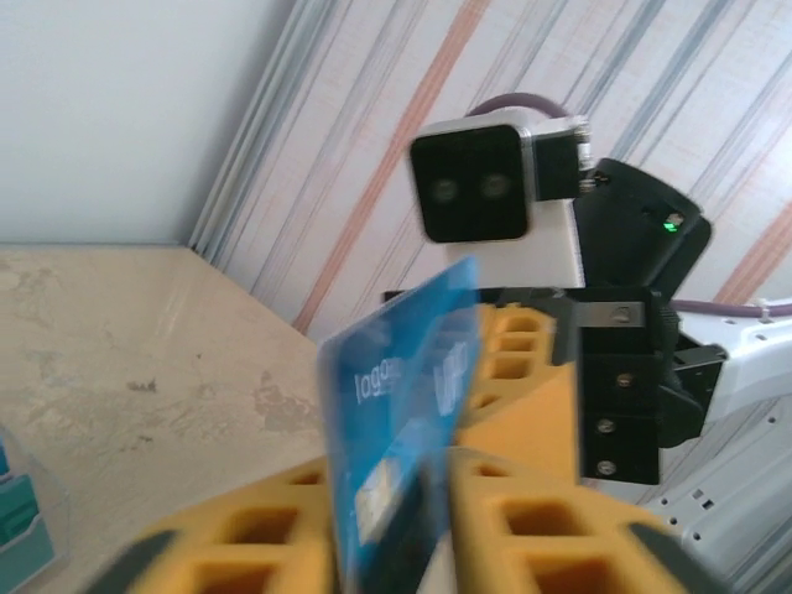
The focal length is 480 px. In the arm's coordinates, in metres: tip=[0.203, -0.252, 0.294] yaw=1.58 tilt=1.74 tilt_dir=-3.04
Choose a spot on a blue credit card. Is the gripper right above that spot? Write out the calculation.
Blue credit card: at (397, 370)
Spot straight below the gripper: (395, 469)
Error right in the image ≈ -0.011 m
Error up in the image ≈ -0.008 m, after correcting for the viewing angle (in raw pixels, the point is above the landing spot)
Image right, in the arm's axes = (cos(yaw), sin(yaw)) = (cos(1.58), sin(1.58)) = (-0.009, 1.000)
Image up, in the arm's axes = (-sin(yaw), cos(yaw)) = (-1.000, -0.009)
Move = error right × image right + error up × image up = -0.011 × (-0.009, 1.000) + (-0.008) × (-1.000, -0.009) = (0.008, -0.011) m
New position = tip + move = (0.203, -0.252) + (0.008, -0.011) = (0.211, -0.263) m
Length of the move = √(0.008² + (-0.011)²) = 0.014 m
Lined up (within 0.02 m)? 0.014 < 0.02, so yes
